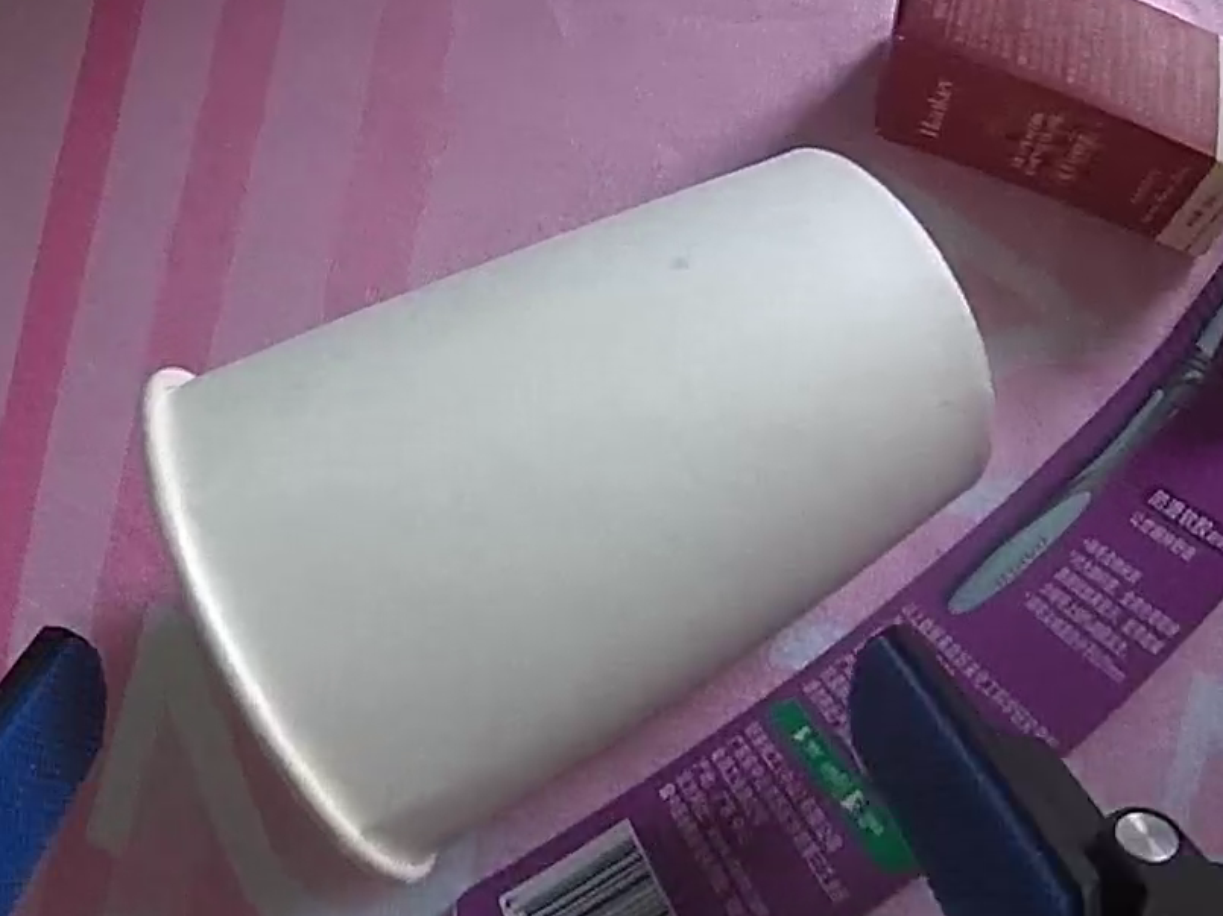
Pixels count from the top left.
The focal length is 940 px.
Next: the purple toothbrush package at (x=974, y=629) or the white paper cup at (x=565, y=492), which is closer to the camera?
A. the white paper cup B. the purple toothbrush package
A
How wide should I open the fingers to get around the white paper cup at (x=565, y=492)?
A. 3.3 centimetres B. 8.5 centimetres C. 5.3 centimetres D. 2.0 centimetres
C
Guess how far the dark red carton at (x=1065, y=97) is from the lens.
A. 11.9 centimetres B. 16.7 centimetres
A
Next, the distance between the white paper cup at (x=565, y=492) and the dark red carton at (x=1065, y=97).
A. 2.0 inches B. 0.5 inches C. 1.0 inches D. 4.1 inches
D
